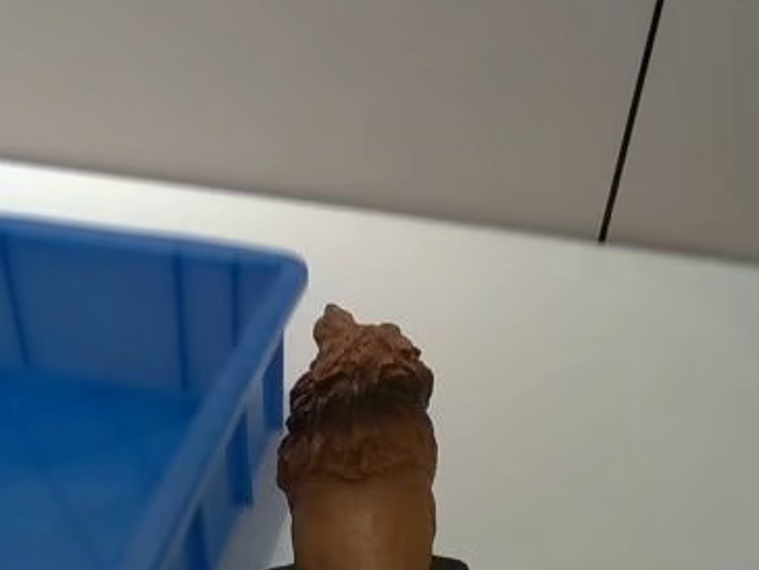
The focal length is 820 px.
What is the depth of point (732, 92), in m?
0.46
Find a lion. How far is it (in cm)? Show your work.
Position in the image: (353, 472)
Opposite edges: (290, 532), (434, 532)
Apparent size = 434 - 290 = 144 px
Physical size: about 2.9 cm
Distance = focal length * physical size / apparent size = 820 * 2.9 / 144 = 16.5 cm
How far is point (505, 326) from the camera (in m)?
0.43
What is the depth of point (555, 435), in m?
0.36
